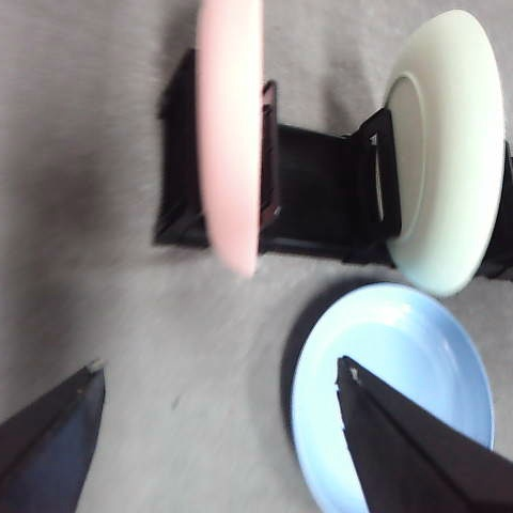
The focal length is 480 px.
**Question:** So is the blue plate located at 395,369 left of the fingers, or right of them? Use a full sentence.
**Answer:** Aligning the TCP with the blue plate located at 395,369 requires a shift to the right.

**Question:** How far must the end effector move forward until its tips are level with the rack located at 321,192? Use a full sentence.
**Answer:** Measured along the approach axis, the fingertips are short of the rack located at 321,192 by 0.320 m.

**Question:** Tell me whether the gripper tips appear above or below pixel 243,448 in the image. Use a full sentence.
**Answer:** The gripper tips appear above pixel 243,448 in the image.

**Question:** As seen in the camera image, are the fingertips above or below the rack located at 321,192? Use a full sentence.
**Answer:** The fingertips appear below the rack located at 321,192 in the camera image.

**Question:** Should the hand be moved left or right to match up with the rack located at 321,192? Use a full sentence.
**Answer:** The side of the gripper that the rack located at 321,192 is on is the right.

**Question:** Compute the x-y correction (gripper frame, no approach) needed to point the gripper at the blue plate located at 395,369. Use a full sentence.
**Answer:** Aligning the claw with the blue plate located at 395,369 in the gripper frame takes 0.150 m to the right and 0.168 m down.

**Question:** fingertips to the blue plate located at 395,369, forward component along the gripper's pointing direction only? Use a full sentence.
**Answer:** In the gripper's forward direction, the gap from the tips to the blue plate located at 395,369 measures 0.256 m.

